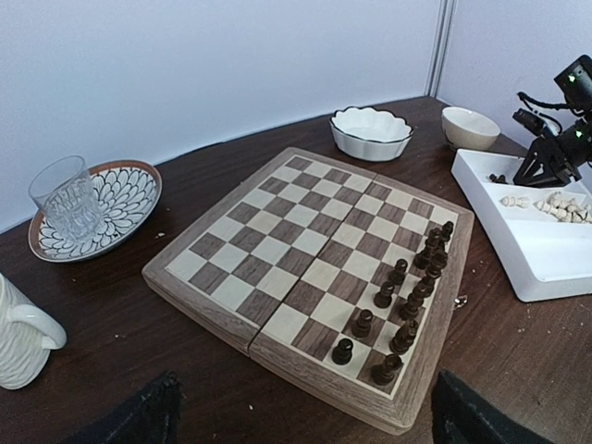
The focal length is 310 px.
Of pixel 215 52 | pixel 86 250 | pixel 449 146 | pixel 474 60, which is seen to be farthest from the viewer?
pixel 474 60

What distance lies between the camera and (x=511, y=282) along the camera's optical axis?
1.021ft

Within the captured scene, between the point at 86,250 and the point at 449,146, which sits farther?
the point at 449,146

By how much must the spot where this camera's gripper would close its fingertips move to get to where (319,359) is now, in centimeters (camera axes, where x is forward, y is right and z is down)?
(13.8, 1.1, 4.8)

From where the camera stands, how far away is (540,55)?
493 mm

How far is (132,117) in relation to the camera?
42.9 centimetres

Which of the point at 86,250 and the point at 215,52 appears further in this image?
the point at 215,52

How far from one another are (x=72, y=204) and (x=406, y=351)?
39.4cm

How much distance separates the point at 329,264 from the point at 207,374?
154 mm

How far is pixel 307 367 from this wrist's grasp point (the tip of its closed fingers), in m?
0.14

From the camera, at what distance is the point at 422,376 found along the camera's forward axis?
8.66 inches

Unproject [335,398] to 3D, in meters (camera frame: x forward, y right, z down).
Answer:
(0.213, 0.023, 0.126)

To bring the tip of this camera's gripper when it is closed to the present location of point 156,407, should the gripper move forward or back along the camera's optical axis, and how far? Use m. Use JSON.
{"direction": "back", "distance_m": 0.018}

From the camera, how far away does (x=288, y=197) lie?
0.37m

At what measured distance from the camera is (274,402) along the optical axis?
22.7 cm

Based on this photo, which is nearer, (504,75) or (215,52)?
(215,52)

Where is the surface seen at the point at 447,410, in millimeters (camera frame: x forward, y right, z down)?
(80, 45, 56)

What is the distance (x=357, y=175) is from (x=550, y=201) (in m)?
0.34

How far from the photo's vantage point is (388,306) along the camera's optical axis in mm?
266

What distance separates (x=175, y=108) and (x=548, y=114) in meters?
0.79

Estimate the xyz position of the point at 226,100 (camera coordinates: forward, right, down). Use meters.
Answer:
(0.509, -0.139, -0.233)

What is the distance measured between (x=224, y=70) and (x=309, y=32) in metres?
0.18

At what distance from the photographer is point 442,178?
46.2cm

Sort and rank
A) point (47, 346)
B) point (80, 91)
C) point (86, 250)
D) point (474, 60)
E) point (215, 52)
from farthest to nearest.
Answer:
point (474, 60)
point (215, 52)
point (80, 91)
point (86, 250)
point (47, 346)

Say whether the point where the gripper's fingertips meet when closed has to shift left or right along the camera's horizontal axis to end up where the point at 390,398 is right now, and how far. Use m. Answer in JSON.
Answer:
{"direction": "right", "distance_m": 0.065}

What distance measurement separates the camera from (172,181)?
0.44 meters

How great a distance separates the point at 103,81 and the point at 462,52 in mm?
830
